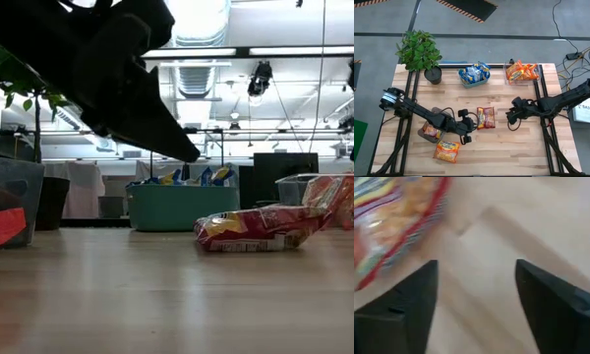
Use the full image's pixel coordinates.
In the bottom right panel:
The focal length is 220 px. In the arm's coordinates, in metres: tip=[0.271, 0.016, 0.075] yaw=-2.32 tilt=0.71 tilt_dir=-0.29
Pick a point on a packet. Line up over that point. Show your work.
Packet: pixel (384, 210)
Spot straight below the gripper: (508, 281)
Gap right in the picture ≈ -0.105 m
Gap up in the picture ≈ 0.063 m
Picture right, in the arm's axes = (cos(yaw), sin(yaw)) = (cos(-2.32), sin(-2.32)) = (-0.681, -0.732)
Picture up, in the arm's axes = (-sin(yaw), cos(yaw)) = (0.732, -0.681)
Move = gap right · picture right + gap up · picture up = -0.105 · (-0.681, -0.732) + 0.063 · (0.732, -0.681) = (0.118, 0.034) m
New position = tip + move = (0.271, 0.016) + (0.118, 0.034) = (0.389, 0.050) m
Length of the move = √(0.118² + 0.034²) = 0.123 m
Lined up before the move (within 0.02 m)? 0.123 ≥ 0.02, so no
